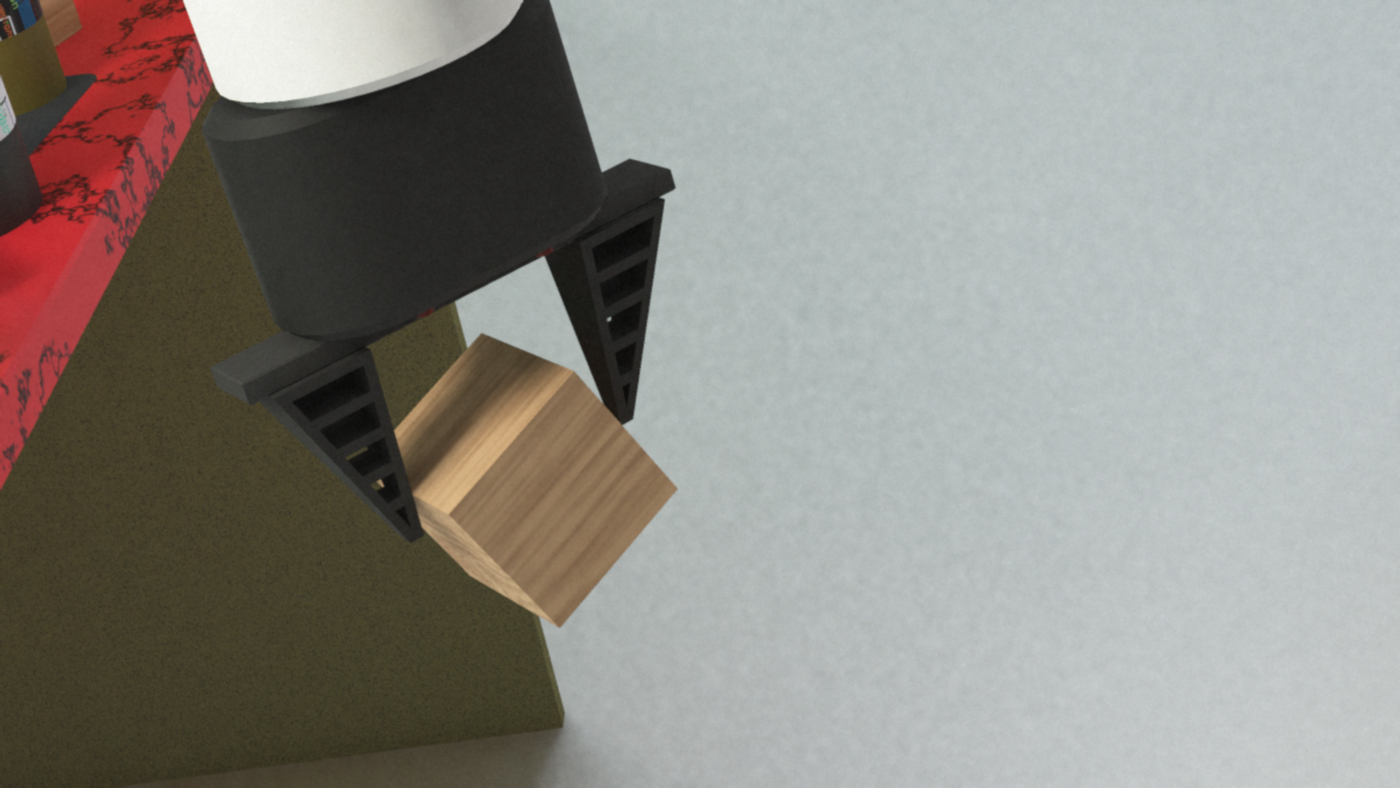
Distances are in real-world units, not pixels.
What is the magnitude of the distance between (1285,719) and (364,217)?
1.388 m

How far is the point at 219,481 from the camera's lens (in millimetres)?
1831

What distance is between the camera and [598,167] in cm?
57.2

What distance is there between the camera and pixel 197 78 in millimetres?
1255

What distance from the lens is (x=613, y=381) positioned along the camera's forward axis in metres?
0.601

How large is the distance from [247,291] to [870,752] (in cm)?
59.5

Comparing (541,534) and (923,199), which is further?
(923,199)

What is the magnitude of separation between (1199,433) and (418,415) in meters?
1.636

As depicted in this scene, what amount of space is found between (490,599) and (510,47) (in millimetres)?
1367

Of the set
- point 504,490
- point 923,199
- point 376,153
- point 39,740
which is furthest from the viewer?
point 923,199

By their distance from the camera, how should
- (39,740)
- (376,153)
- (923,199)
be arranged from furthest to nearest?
(923,199) → (39,740) → (376,153)

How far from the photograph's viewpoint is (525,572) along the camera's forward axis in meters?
0.576

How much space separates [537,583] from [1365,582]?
1458 mm

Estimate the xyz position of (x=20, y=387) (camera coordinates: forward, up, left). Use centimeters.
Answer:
(96.0, 0.3, 27.6)

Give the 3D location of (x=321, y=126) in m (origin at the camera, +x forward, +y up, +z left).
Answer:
(0.520, 0.059, 0.083)

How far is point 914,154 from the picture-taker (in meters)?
2.777

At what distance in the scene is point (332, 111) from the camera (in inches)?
20.51

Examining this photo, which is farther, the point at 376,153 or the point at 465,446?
the point at 465,446

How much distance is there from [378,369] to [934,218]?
99.9 cm

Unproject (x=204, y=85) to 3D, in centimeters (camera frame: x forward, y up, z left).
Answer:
(126.6, 16.5, 26.6)

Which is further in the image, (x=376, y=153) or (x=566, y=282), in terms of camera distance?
(x=566, y=282)

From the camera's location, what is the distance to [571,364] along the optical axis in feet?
8.150

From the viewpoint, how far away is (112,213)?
3.598ft
